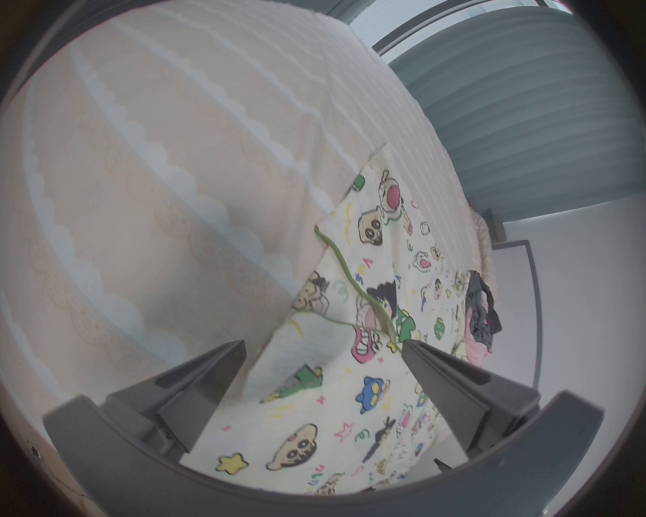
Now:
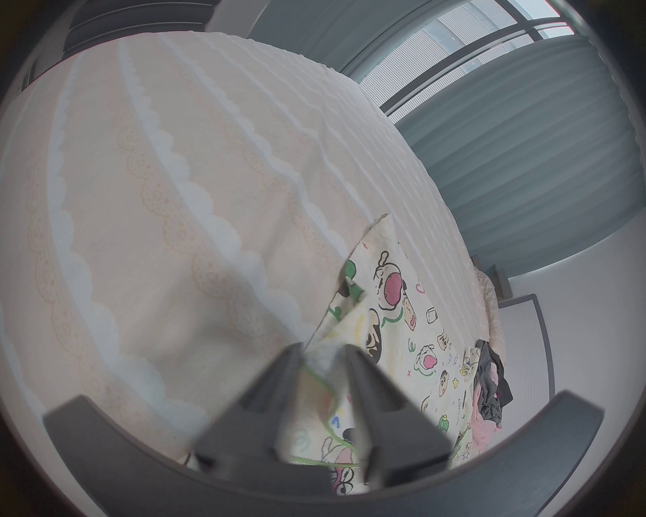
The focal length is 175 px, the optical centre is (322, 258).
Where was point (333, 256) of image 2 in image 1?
[349, 170]
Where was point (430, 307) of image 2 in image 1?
[423, 221]
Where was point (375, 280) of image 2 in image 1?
[379, 191]
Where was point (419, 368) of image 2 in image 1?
[416, 265]
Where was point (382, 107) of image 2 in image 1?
[375, 46]
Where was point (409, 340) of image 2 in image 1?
[408, 241]
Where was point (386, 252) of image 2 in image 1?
[386, 171]
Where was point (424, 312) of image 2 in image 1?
[419, 224]
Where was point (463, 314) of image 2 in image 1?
[454, 241]
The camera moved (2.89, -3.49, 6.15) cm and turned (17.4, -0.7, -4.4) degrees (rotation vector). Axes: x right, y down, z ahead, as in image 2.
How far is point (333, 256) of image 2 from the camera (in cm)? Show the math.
In image 1: (349, 170)
Lens distortion: too large to triangulate
Estimated depth: about 13.9 cm
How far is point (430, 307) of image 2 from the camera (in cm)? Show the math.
In image 1: (423, 221)
Lens distortion: too large to triangulate
Estimated depth: about 23.6 cm
